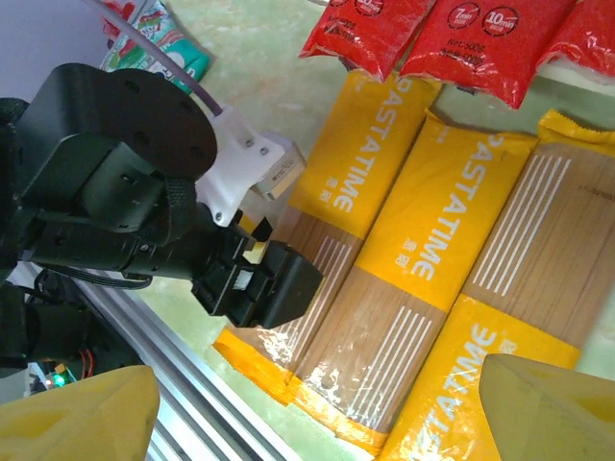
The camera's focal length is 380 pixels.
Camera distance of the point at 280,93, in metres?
0.407 m
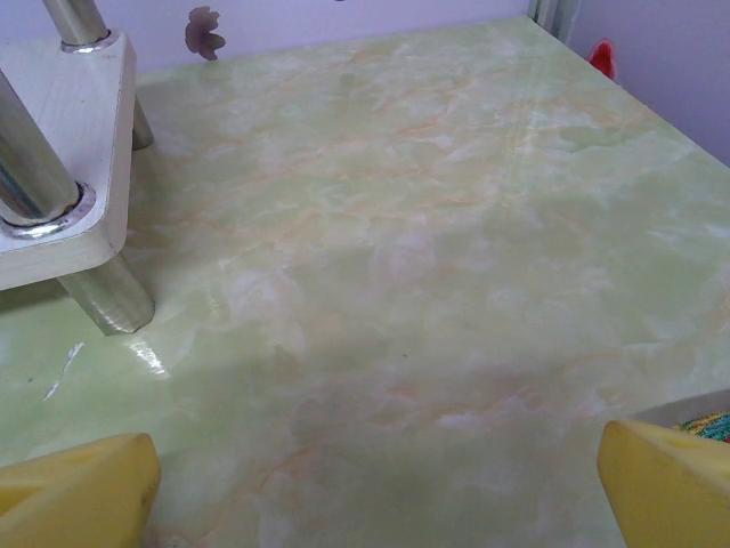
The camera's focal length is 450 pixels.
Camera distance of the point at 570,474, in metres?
0.151 m
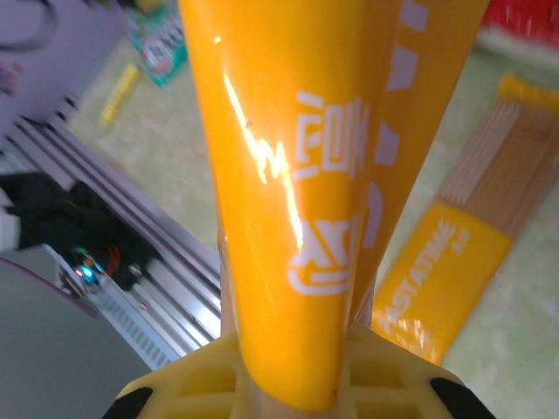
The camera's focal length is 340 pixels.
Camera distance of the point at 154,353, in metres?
0.441 m
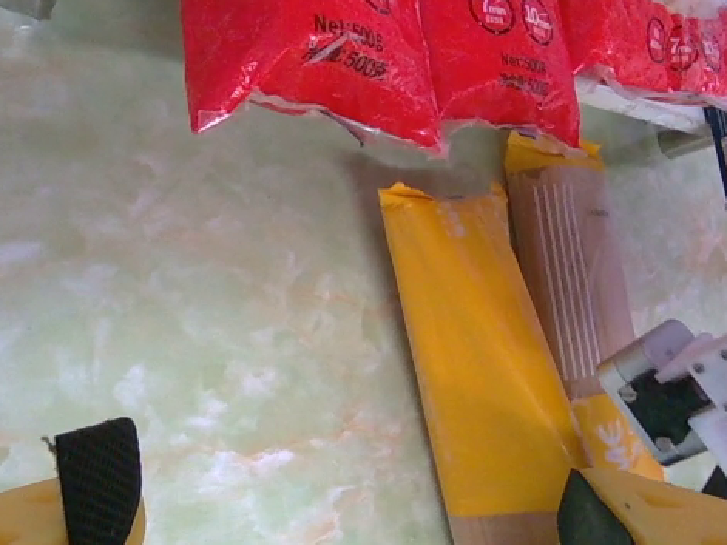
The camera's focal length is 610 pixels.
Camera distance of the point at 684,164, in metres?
0.502 m
